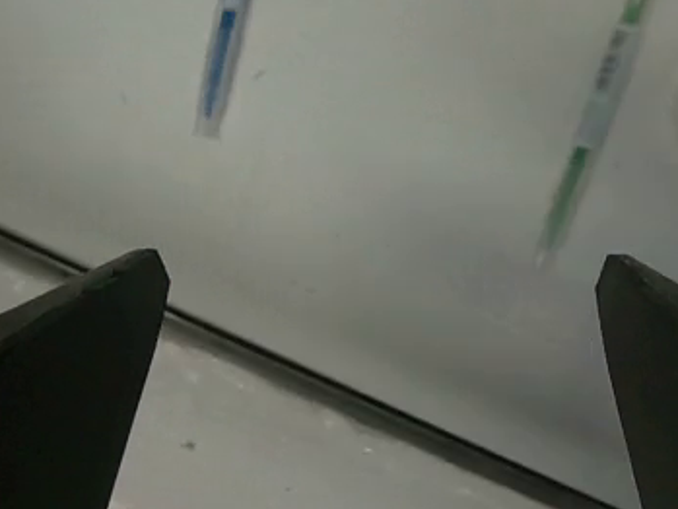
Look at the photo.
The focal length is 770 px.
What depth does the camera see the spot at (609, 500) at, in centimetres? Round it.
34 cm

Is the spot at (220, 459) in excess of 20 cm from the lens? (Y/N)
Y

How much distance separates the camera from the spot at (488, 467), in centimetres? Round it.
35 cm

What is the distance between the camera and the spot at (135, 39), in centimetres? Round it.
32 cm

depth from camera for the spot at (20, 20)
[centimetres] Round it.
33 cm

